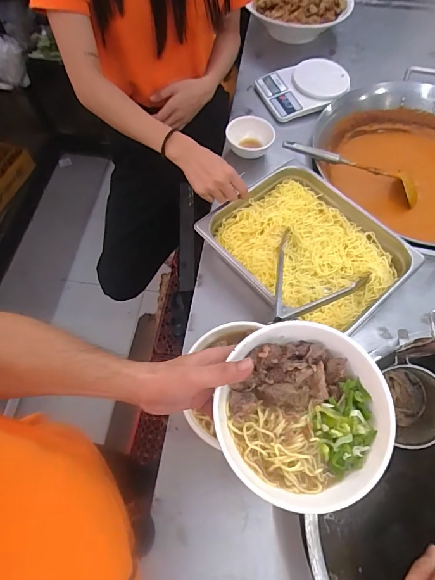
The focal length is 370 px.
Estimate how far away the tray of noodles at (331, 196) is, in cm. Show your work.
Edges: (251, 187), (376, 311)
Physical size ~ 31.5 cm
Size in pixels = sqrt((376 - 251)**2 + (311 - 187)**2) = 176 px
Distance from the camera = focal length * physical size / size in pixels = 370 * 31.5 / 176 = 66.2 cm
